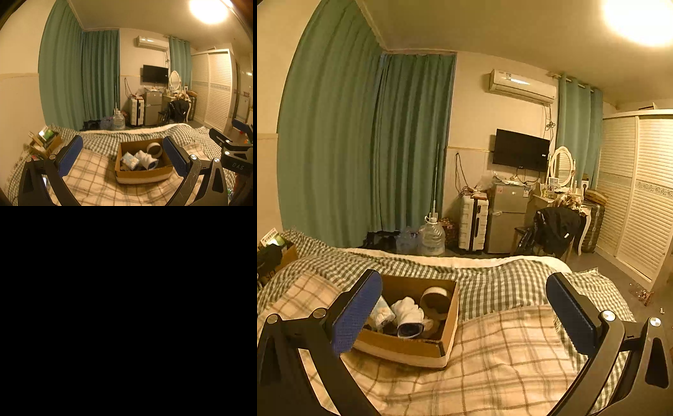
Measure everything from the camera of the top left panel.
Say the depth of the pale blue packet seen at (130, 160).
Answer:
It's 37.4 centimetres away.
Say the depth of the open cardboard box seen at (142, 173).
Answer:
It's 27.7 centimetres away.
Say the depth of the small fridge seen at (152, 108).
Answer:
It's 211.2 centimetres away.
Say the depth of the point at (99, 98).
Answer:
It's 235.3 centimetres away.
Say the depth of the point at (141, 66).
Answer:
It's 224.9 centimetres away.
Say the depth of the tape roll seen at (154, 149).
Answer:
It's 44.5 centimetres away.
